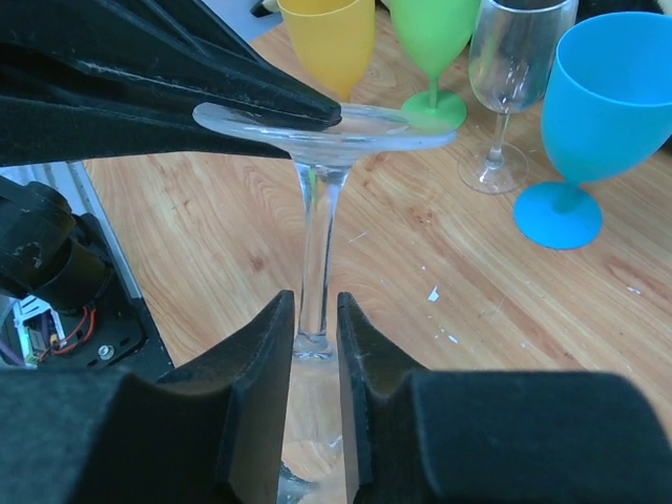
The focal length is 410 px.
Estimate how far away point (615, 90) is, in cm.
28.5
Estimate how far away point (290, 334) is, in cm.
13.2
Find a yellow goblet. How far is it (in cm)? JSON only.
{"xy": [332, 32], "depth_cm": 33.2}
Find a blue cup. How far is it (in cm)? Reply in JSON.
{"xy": [607, 104], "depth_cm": 22.5}
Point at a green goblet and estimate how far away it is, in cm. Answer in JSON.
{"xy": [435, 28], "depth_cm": 34.3}
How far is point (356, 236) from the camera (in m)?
0.41
